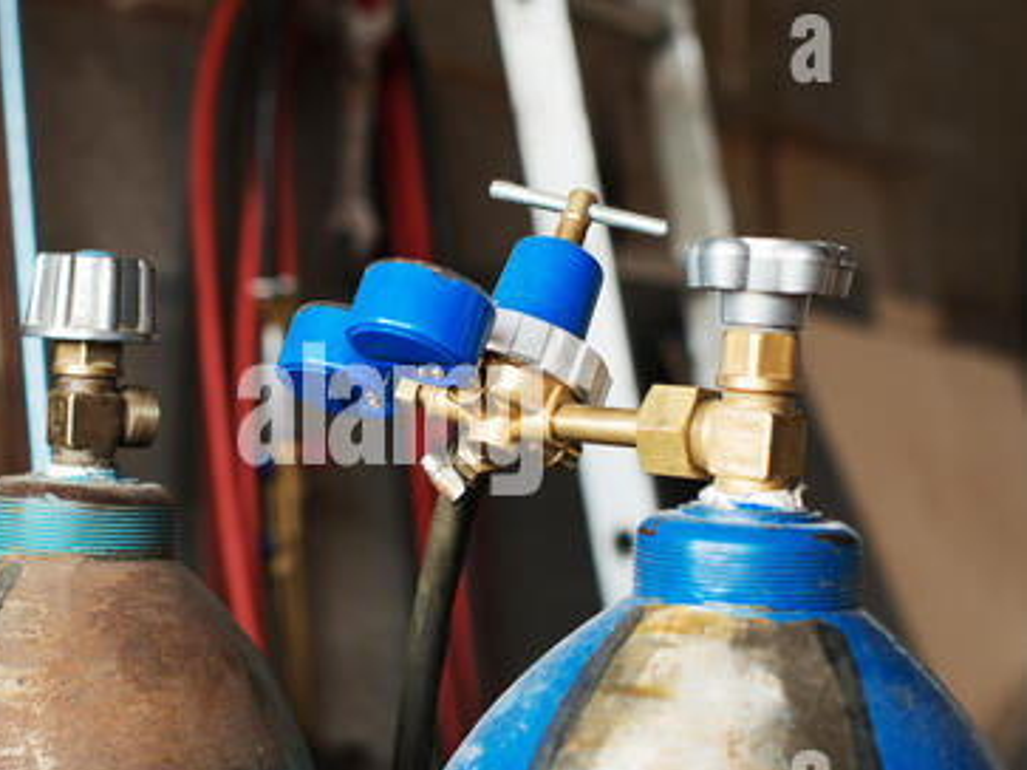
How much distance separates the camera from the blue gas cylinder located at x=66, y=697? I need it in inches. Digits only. 33.6
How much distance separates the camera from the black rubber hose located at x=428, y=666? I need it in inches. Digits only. 36.0
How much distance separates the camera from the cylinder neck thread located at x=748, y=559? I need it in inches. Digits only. 31.5
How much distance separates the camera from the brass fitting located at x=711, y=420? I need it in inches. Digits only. 33.2
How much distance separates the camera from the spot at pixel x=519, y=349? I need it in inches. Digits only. 33.5
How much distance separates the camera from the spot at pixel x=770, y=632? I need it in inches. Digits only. 31.3
